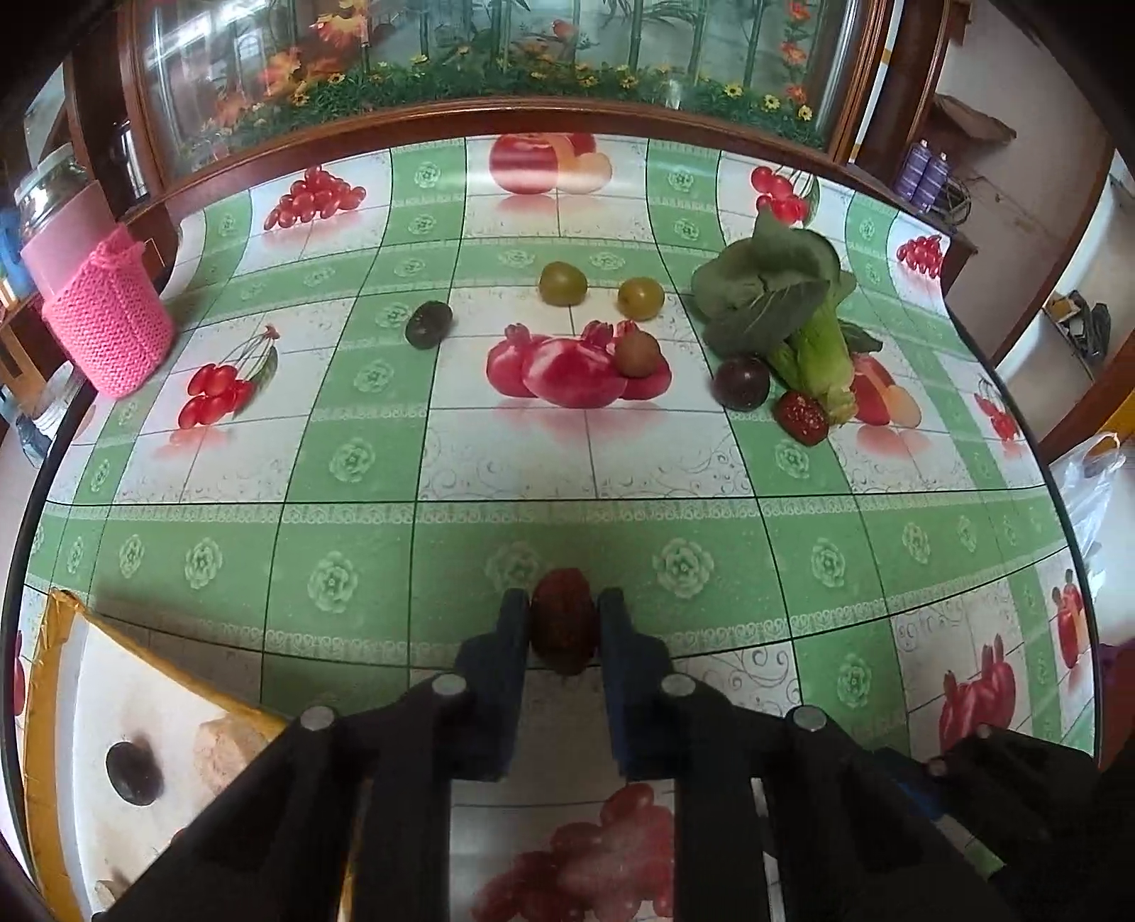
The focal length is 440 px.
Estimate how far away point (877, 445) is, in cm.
19.4
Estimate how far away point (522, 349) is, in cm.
20.3
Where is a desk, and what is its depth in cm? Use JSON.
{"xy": [355, 454], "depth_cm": 16.6}
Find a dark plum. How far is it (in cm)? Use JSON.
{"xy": [742, 382], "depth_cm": 18.1}
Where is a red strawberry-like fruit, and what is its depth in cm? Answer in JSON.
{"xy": [804, 418], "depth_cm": 17.9}
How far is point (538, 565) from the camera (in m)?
0.15
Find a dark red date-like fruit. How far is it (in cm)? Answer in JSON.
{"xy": [565, 630], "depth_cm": 11.3}
